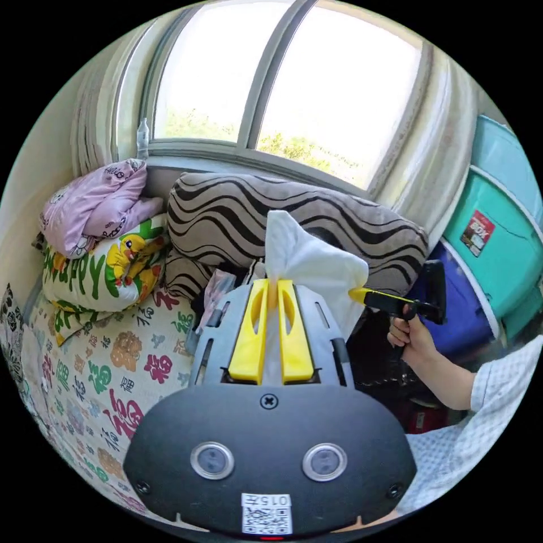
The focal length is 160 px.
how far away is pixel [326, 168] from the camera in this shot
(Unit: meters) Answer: 0.573 m
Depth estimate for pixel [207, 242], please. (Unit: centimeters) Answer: 47.4 cm
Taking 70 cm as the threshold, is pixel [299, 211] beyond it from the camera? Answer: nope
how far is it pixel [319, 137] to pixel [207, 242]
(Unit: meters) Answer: 0.612 m
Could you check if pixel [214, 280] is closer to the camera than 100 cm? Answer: yep
